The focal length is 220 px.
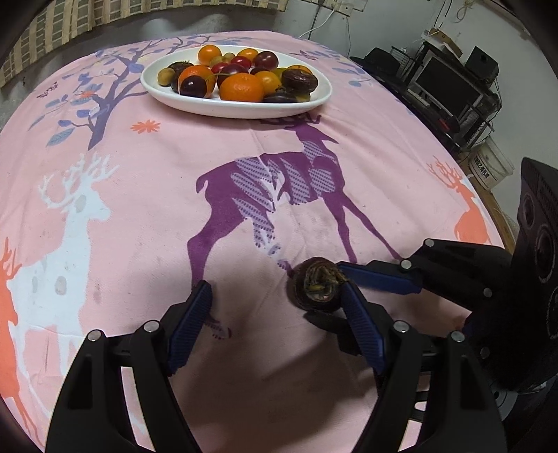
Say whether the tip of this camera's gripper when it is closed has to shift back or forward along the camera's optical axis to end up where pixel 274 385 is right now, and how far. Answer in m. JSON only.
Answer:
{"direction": "back", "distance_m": 0.031}

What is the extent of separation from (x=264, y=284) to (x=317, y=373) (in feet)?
0.217

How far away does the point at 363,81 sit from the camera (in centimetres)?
36.3

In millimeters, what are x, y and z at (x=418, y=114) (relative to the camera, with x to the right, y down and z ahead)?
(667, -538, 731)

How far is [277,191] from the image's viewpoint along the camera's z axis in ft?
0.548

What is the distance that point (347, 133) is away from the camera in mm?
230

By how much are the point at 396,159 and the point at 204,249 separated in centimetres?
23.5

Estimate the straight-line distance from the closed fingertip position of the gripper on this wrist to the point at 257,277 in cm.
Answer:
1.2

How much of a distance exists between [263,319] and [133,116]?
243 mm

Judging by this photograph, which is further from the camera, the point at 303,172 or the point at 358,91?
the point at 358,91

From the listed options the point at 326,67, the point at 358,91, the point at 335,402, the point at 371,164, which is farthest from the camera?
the point at 326,67

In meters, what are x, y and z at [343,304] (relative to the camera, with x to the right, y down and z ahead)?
(0.037, 0.041, 0.108)

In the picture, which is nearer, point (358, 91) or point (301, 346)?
point (301, 346)

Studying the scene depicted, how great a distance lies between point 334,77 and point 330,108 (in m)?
0.178

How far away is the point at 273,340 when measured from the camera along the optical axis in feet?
0.372

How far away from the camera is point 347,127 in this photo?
8.96 inches

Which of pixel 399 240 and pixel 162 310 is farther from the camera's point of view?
pixel 399 240

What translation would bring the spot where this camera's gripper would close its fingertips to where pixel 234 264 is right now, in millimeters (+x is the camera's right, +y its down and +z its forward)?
(-26, -13, 1)

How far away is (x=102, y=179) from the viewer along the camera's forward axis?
0.436ft

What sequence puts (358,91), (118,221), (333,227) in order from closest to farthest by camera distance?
(118,221) < (333,227) < (358,91)

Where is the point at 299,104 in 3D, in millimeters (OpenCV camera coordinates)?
(23, -123, 184)

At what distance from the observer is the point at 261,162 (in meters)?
0.178

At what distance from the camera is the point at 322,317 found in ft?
0.379

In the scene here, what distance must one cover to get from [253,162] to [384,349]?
164 mm

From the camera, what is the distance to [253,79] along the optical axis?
17.3 centimetres

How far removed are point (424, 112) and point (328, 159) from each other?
3.048 ft

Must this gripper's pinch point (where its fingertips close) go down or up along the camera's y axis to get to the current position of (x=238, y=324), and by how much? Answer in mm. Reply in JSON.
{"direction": "down", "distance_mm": 20}
